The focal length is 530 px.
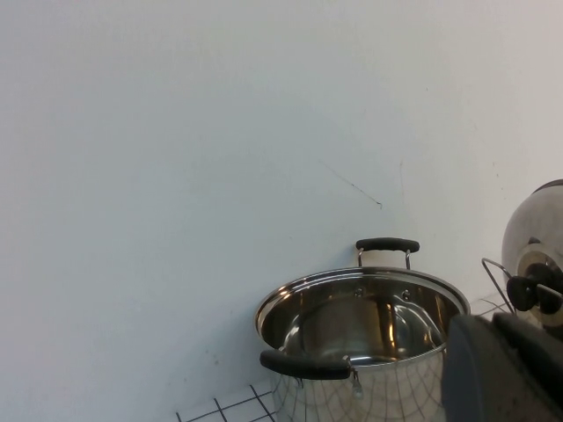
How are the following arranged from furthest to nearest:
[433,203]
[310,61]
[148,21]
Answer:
[433,203] > [310,61] > [148,21]

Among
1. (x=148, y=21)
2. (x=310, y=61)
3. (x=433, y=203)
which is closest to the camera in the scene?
(x=148, y=21)

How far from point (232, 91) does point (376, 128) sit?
0.201m

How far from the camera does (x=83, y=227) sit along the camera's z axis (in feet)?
1.900

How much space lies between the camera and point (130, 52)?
1.820 ft

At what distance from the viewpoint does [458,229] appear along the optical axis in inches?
31.12

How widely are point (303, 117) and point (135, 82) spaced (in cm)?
20.2

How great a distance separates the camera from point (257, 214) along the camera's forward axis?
65.7 centimetres

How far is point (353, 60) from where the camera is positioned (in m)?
0.658

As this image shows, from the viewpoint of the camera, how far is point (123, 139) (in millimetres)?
573

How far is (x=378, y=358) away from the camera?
27.57 inches

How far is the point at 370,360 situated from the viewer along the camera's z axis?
70.0 centimetres

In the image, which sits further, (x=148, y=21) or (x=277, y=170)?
(x=277, y=170)

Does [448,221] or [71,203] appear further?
[448,221]

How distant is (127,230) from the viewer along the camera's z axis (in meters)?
0.599

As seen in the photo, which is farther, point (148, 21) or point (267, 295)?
point (267, 295)

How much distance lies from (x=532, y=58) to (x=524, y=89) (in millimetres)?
44

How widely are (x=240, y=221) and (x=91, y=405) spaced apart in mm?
280

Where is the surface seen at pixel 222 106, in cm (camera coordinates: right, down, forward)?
(-6.4, -12.8, 60.7)

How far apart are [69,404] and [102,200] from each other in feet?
0.806

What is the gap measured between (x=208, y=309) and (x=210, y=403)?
123mm

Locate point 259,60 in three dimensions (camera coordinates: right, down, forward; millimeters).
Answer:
(-21, -182, 611)

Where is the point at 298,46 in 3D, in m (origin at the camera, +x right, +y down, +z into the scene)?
(0.024, -0.202, 0.626)
